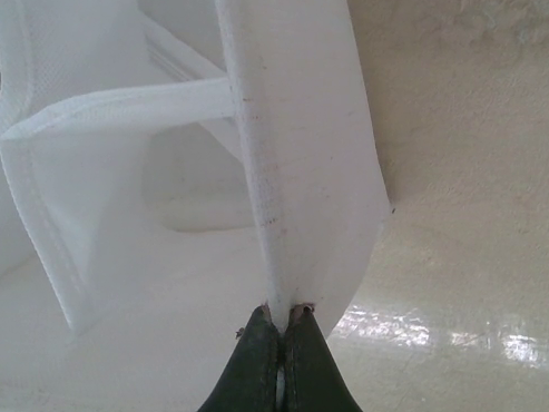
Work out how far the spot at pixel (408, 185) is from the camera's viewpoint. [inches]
7.2 in
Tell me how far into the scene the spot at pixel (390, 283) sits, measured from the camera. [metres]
0.196 m
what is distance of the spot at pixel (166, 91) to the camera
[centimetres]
18.7 cm
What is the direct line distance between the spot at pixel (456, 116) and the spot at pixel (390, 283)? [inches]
3.0 in
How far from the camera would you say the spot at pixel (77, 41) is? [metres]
0.178 m
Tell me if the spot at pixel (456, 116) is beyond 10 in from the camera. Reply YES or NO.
NO
